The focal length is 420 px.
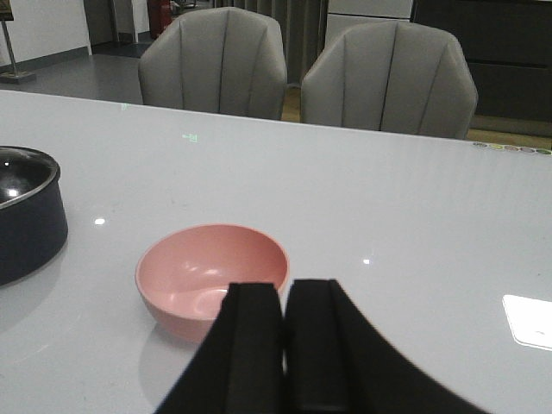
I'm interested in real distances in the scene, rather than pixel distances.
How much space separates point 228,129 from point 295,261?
17.31 inches

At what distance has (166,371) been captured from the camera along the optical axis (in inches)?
13.59

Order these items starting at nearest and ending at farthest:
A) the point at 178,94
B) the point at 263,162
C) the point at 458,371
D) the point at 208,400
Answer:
1. the point at 208,400
2. the point at 458,371
3. the point at 263,162
4. the point at 178,94

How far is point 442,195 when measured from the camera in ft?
2.076

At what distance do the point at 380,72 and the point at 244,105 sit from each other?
42.9 centimetres

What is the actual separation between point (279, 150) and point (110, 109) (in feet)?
1.344

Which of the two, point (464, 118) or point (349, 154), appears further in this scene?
point (464, 118)

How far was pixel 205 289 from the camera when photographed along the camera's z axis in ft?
1.358

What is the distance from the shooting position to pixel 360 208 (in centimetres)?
59.0

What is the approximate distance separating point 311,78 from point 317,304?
1.162 meters

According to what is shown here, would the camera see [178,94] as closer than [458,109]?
No

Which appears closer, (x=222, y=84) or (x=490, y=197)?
(x=490, y=197)

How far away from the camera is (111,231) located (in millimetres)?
514

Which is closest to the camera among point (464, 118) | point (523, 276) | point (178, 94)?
point (523, 276)

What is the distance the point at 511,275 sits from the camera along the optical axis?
0.471 meters

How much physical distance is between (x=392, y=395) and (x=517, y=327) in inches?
15.95

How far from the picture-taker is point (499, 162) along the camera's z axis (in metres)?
0.746

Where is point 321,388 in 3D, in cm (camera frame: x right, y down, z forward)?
(0.8, 3.3, 7.3)

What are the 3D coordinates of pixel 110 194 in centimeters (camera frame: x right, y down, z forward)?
(-22.8, -0.3, 59.6)

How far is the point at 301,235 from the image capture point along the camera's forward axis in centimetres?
52.7

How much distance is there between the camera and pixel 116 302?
411 mm

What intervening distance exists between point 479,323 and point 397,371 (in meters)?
0.385

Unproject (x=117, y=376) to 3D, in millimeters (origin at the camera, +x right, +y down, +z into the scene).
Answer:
(-124, 142, 340)
